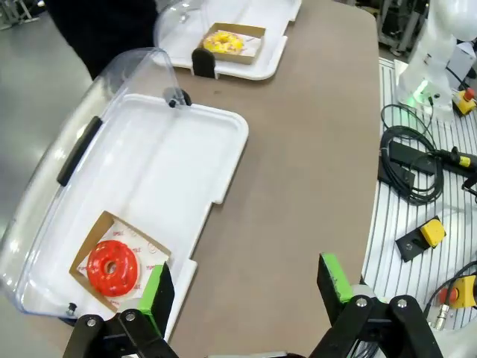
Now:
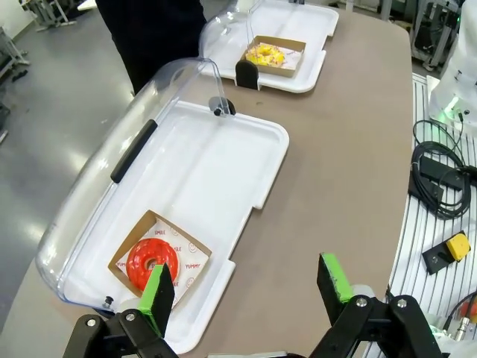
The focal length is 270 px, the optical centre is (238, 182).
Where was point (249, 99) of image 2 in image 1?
[206, 88]
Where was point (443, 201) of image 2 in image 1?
[415, 186]
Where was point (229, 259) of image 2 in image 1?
[191, 258]
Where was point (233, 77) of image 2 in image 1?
[189, 67]
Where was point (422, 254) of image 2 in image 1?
[396, 242]
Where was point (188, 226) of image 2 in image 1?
[147, 225]
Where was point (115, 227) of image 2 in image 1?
[74, 230]
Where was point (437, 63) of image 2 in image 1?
[405, 47]
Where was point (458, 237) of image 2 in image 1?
[433, 223]
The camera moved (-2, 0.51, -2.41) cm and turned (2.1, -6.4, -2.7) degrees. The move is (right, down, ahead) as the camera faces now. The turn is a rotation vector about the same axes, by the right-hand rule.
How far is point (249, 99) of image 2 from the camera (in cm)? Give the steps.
Same point in image 1: (206, 88)
Lens distortion: small
Corrected for the turn = (206, 88) rotated by (-2.1, 6.4, 2.7) degrees = (241, 99)
Disparity in x = 241 - 249 = -8 px, too small to triangulate
Depth by eye ≈ 60.3 cm
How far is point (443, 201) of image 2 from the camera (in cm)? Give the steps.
Same point in image 1: (415, 186)
Lens distortion: too large to triangulate
Depth by eye ≈ 56.8 cm
